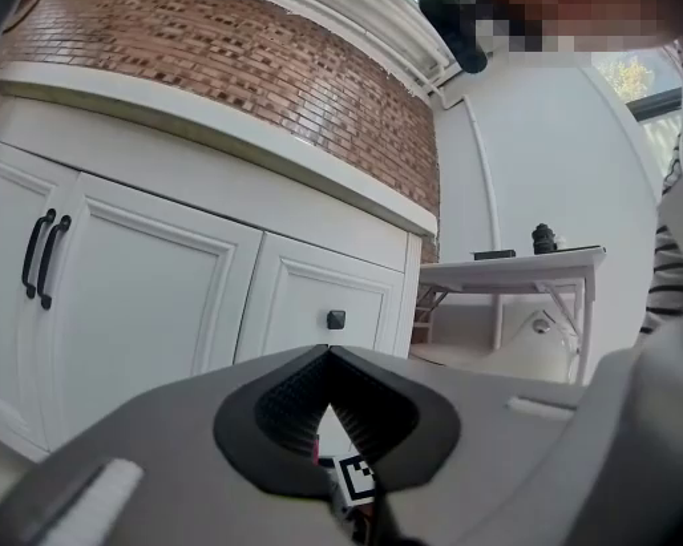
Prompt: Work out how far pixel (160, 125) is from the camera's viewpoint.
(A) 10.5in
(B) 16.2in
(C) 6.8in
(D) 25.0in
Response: (C) 6.8in

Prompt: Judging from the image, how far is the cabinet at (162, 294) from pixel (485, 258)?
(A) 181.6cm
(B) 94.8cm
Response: (B) 94.8cm

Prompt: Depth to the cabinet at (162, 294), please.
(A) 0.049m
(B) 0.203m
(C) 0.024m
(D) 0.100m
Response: (B) 0.203m

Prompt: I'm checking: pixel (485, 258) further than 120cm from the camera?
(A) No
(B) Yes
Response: (A) No

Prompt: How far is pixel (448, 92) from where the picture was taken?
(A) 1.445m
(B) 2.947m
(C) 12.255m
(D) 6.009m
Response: (A) 1.445m

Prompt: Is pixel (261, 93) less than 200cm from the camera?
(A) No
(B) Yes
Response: (B) Yes

